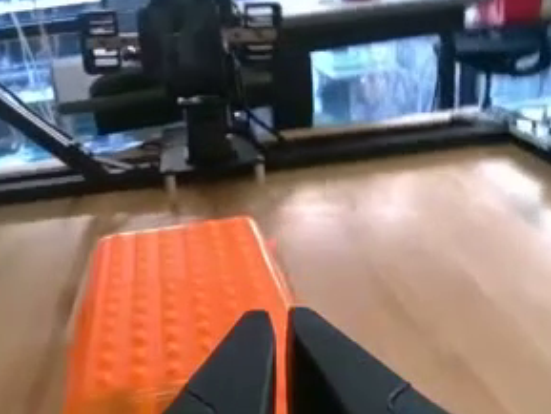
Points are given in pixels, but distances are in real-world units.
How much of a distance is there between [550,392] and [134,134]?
0.82 metres

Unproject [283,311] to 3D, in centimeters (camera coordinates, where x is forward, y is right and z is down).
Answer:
(33.4, 0.3, 5.7)

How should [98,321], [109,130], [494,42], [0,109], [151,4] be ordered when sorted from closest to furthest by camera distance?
[98,321]
[151,4]
[0,109]
[109,130]
[494,42]

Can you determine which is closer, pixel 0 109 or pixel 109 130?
pixel 0 109

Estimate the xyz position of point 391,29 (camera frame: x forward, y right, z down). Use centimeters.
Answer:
(112.7, 20.2, -31.1)

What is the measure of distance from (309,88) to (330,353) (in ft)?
3.44

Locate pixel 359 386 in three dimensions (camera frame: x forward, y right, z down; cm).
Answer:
(7.4, 1.0, 2.1)

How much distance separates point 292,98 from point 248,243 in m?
0.71

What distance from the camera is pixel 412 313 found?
0.44m

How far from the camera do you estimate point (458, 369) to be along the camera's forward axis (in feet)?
1.24

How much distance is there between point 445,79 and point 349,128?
228.8cm

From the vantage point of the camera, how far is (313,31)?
3.562ft

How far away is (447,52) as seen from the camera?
2.99 metres

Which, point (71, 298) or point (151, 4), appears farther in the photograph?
point (151, 4)

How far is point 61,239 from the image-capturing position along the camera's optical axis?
0.61m

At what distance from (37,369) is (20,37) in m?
3.30

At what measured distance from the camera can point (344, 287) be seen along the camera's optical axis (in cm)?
48.3

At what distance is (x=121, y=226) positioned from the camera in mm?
640

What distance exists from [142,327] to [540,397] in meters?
0.22

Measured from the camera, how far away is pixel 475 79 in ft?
10.86

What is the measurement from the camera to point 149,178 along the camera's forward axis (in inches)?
29.71

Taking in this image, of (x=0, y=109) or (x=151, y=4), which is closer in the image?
(x=151, y=4)

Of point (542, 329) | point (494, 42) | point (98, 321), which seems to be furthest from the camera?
point (494, 42)
